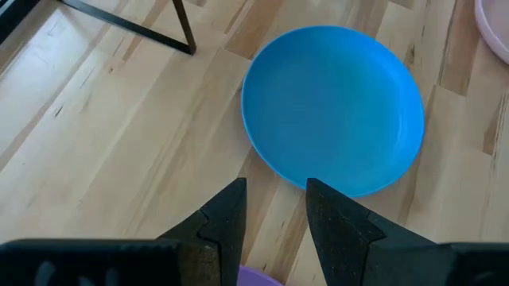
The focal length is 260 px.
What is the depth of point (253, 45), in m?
0.32
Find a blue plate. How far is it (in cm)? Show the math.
Location: (332, 119)
Opposite edges: (242, 93), (424, 126)
Size in pixels = √((424 - 242)² + (126 - 93)²) = 185 px
Real size ≈ 19.8 cm
Depth = focal length · real size / size in pixels = 260 · 19.8 / 185 = 27.8 cm
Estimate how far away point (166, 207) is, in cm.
26.4
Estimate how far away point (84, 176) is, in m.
0.27
